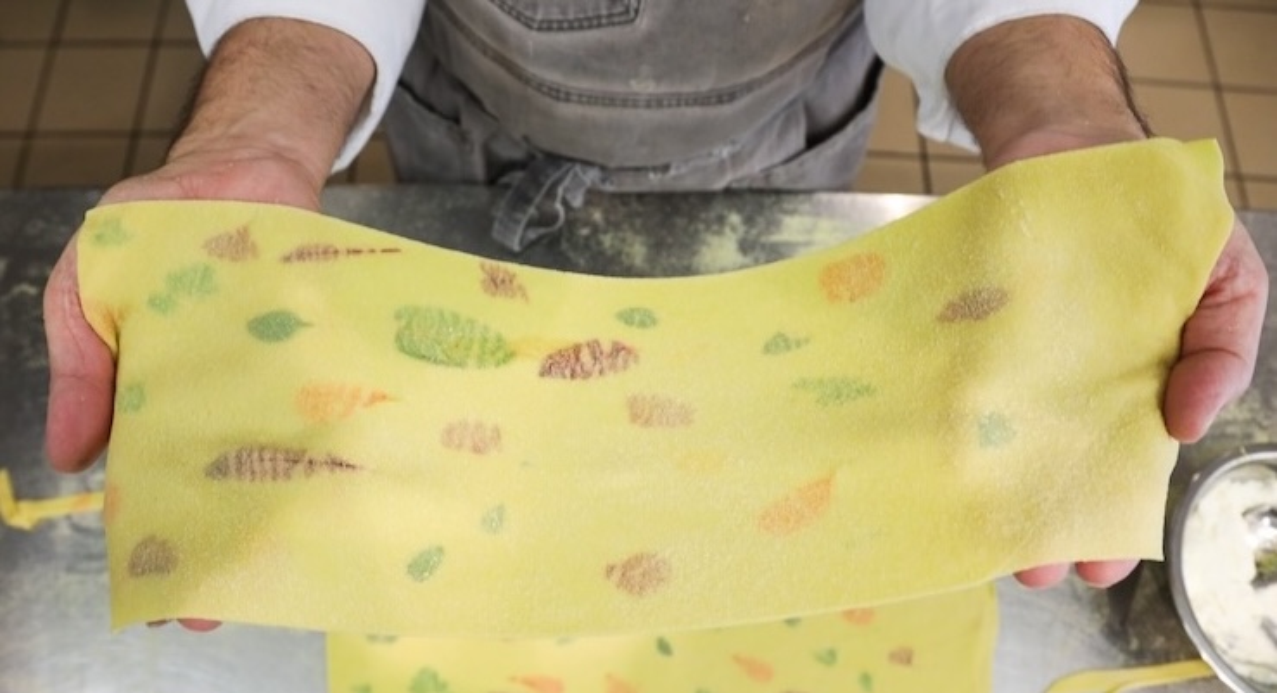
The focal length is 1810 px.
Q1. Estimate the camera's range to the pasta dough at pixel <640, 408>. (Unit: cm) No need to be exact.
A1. 65 cm

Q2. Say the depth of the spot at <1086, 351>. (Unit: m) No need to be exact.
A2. 0.62 m

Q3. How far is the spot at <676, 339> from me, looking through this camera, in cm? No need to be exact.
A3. 67 cm

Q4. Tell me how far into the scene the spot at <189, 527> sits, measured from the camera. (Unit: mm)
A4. 609 mm

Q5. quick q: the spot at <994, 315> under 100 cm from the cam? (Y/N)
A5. Y

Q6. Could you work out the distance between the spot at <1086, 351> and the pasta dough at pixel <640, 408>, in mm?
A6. 158 mm

